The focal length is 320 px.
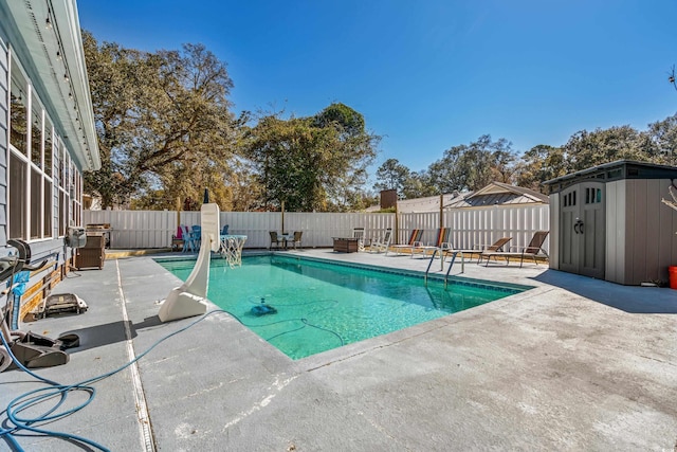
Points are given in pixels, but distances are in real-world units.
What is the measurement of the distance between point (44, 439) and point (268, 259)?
1035 centimetres

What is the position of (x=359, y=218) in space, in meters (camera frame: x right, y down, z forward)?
(0.98, -0.35, 15.35)

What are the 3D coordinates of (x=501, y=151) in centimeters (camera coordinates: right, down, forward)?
(1855, -841, 3650)

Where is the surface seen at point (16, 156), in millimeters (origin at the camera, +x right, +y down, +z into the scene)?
(-2776, -602, 2771)

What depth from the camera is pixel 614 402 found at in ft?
5.96

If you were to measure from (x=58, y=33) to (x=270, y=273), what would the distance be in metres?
6.83

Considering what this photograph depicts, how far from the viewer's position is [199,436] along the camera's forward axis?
4.87 feet

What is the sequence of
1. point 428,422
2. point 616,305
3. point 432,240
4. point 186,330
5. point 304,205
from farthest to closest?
1. point 304,205
2. point 432,240
3. point 616,305
4. point 186,330
5. point 428,422

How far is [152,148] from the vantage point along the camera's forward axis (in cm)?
1420

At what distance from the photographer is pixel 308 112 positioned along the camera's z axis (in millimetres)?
17938

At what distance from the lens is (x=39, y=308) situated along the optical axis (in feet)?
11.6

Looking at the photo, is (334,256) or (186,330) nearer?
(186,330)

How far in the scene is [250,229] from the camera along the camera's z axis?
46.1 ft

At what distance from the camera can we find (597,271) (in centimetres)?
598

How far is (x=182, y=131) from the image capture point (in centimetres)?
1463

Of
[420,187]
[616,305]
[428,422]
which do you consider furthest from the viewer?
[420,187]

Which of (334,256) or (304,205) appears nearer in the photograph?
(334,256)

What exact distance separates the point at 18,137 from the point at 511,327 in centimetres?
492

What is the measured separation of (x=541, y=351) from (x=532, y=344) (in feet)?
0.53

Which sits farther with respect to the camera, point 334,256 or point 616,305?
point 334,256

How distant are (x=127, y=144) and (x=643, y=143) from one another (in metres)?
31.7

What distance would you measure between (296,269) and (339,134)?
10116 millimetres

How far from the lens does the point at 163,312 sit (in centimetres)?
335
